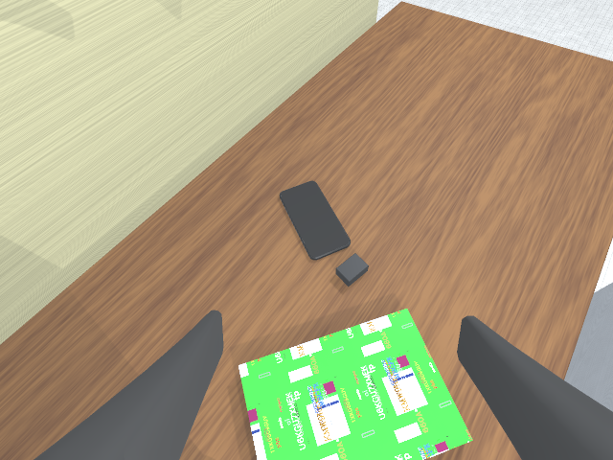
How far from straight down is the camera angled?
32°
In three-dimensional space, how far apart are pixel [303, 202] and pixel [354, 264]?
5.7 inches
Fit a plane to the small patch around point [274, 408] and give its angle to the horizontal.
0°
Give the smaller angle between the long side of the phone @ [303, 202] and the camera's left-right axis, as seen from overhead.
66°
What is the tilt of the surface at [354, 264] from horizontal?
0°
